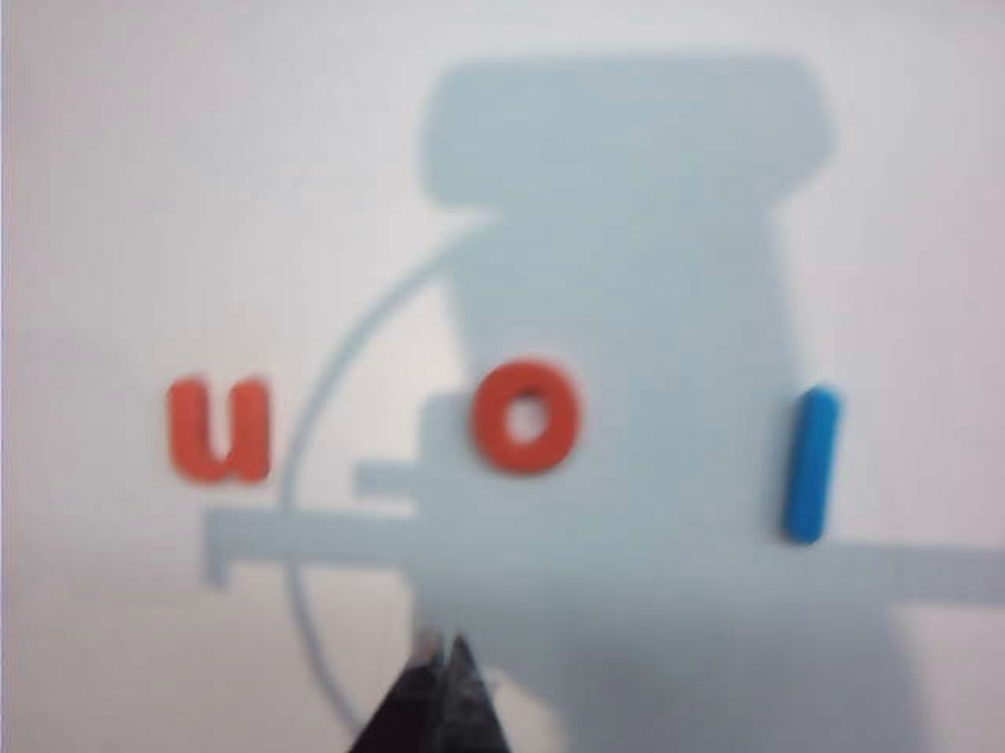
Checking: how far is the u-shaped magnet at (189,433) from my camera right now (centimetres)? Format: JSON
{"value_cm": 16.6}
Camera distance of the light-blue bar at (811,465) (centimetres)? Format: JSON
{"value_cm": 15.2}
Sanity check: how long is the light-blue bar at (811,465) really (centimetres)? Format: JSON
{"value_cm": 3.4}
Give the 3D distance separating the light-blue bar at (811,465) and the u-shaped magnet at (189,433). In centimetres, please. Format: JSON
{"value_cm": 13.9}
